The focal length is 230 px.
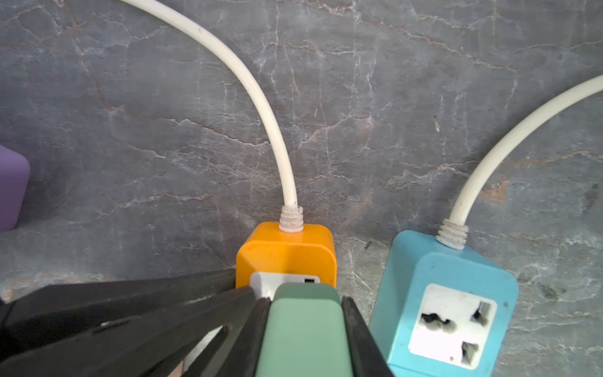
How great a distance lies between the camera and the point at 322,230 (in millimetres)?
132

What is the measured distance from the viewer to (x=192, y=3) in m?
0.13

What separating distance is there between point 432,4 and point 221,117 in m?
0.13

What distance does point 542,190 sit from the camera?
0.13 m

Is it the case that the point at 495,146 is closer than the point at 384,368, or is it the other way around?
the point at 384,368

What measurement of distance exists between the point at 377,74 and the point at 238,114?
83 mm

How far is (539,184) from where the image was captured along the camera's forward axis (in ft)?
0.43

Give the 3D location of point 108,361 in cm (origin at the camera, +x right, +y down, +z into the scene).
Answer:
(-5.7, 4.8, 7.0)

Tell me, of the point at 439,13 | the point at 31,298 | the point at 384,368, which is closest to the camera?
the point at 384,368

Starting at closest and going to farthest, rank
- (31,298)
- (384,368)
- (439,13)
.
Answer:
1. (384,368)
2. (31,298)
3. (439,13)

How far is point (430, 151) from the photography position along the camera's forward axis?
0.432ft

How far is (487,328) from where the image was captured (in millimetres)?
110

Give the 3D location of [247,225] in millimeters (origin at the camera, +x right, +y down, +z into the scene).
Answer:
(-33, 21, 142)

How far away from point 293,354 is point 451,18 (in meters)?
0.17

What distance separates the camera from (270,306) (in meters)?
0.09

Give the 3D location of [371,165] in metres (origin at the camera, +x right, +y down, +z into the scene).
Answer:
(0.041, -0.013, 0.134)

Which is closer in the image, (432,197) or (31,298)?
(31,298)

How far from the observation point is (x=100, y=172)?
14.4cm

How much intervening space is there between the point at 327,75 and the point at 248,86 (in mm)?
45

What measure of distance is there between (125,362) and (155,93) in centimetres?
12.6

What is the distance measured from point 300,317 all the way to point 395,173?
0.09 m

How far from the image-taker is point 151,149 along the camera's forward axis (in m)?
0.14
